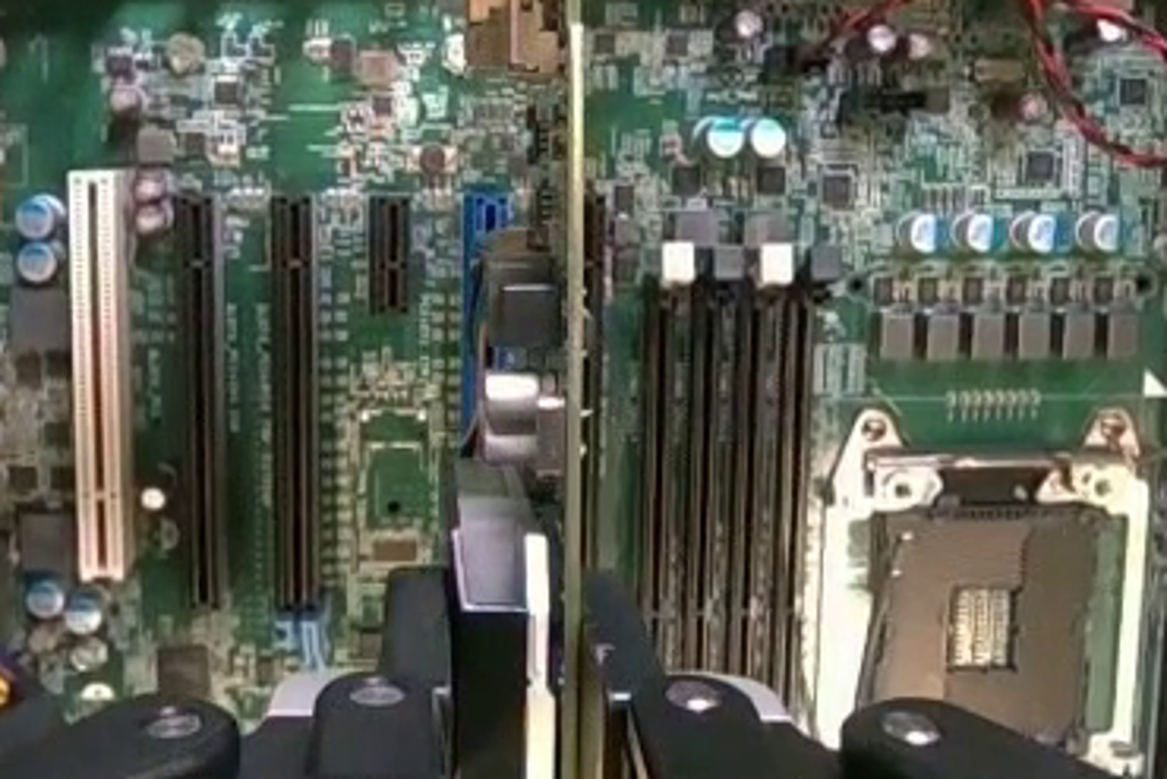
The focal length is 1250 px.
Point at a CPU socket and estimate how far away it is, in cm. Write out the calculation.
Pixel: (979, 619)
Endpoints: (822, 580), (1143, 593)
Apparent span = √((1143 − 822)² + (593 − 580)²) = 321 px
Actual span ≈ 7.6 cm
Distance from the camera = focal length × actual span / apparent span = 1250 × 7.6 / 321 = 29.6 cm
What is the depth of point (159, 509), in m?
0.270
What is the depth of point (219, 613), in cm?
27.4
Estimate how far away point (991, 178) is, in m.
0.273
